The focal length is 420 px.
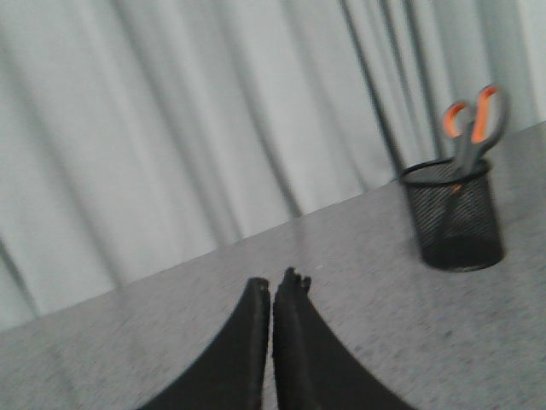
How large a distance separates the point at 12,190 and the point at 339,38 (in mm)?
531

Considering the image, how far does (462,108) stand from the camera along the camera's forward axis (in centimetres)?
46.7

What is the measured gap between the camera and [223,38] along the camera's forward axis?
621 mm

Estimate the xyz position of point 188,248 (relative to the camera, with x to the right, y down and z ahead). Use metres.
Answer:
(-0.127, 0.090, 0.624)

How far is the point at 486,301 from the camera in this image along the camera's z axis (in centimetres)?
35.9

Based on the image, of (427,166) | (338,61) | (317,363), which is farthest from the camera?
(338,61)

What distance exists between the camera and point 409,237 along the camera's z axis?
0.522 metres

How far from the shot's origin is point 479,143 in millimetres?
423

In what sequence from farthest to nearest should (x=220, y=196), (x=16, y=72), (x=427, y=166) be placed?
(x=220, y=196), (x=16, y=72), (x=427, y=166)

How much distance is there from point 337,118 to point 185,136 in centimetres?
26.9

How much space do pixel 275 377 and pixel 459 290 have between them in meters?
0.329

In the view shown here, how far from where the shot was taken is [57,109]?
556 millimetres

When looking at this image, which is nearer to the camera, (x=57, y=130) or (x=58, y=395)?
(x=58, y=395)

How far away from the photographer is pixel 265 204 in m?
0.676

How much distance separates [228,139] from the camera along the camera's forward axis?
632 mm

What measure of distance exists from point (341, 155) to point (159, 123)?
1.009 ft

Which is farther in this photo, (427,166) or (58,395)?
(427,166)

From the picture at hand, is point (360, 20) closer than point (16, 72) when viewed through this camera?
No

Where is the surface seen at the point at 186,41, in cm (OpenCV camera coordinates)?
(-12.1, -20.3, 58.6)

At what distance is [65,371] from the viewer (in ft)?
1.372

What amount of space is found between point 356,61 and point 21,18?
492 millimetres

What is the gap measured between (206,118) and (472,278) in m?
0.405

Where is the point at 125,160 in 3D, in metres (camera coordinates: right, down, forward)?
(-0.203, -0.038, 0.581)
